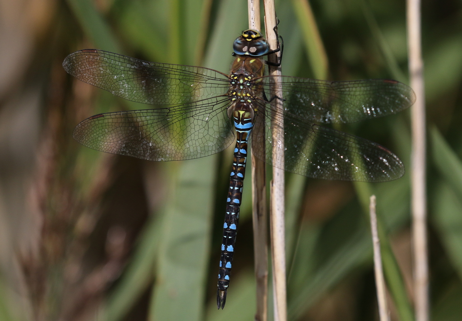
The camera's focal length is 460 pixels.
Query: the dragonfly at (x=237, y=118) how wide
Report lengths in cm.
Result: Looks like 7.8 cm.
